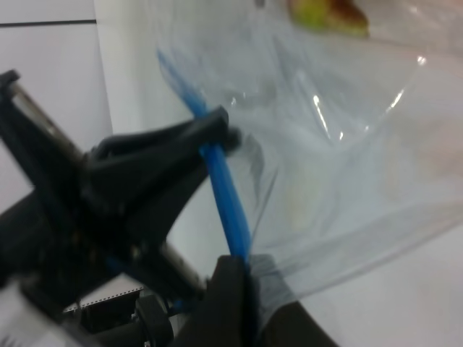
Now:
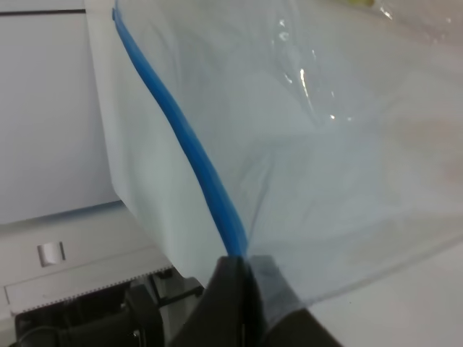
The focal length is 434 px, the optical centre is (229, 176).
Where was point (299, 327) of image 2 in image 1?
on the gripper
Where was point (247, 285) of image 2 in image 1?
on the gripper
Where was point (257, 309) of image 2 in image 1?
on the gripper
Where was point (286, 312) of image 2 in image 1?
on the gripper
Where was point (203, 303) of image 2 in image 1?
on the gripper
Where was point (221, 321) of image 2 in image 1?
on the gripper
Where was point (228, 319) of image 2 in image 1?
on the gripper
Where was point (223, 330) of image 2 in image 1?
on the gripper
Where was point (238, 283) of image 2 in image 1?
on the gripper
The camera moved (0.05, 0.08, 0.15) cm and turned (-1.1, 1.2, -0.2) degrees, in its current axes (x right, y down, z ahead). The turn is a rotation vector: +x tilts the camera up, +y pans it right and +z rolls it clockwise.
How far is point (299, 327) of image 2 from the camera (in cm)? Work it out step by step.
Same point in image 1: it moves with the camera, so can't triangulate
Estimated depth ≈ 8.2 cm
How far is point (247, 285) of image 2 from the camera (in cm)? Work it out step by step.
Same point in image 1: it moves with the camera, so can't triangulate
Estimated depth ≈ 10.3 cm
